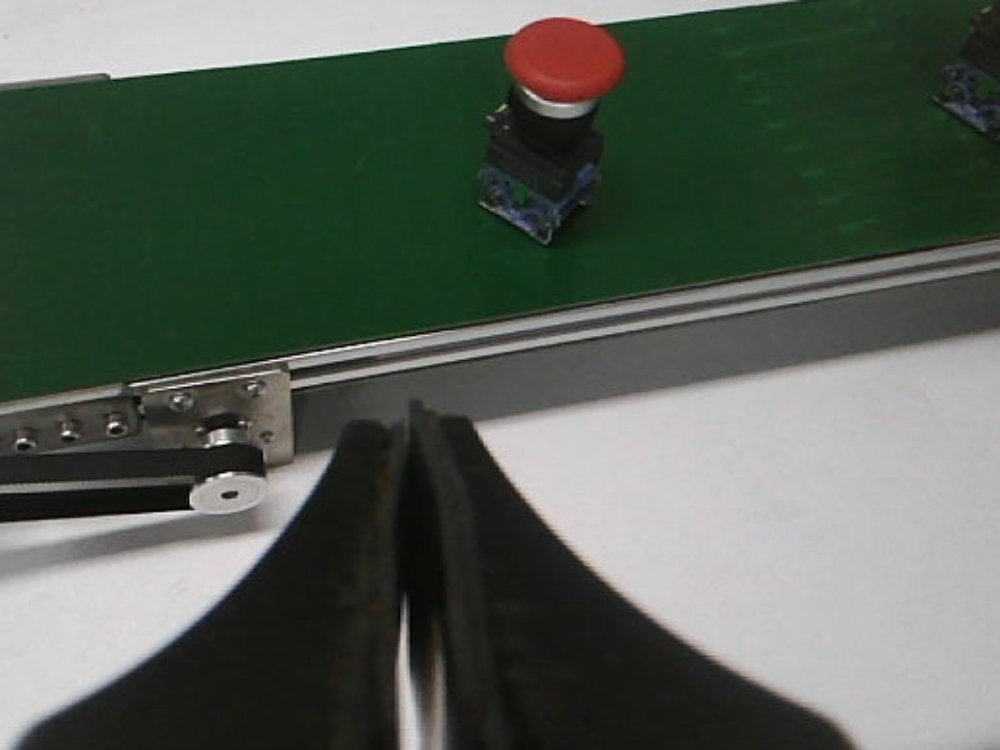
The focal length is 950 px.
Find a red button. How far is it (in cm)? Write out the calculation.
Position in the image: (561, 57)
Edges: (505, 59), (623, 59)
Size in the image = 623 - 505 = 118 px
Actual size ≈ 3.7 cm
Depth = focal length · actual size / size in the image = 950 · 3.7 / 118 = 29.8 cm
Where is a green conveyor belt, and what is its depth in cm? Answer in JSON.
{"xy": [132, 229], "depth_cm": 35.2}
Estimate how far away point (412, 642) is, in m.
0.114
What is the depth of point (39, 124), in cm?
38.2
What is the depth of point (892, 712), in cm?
32.3
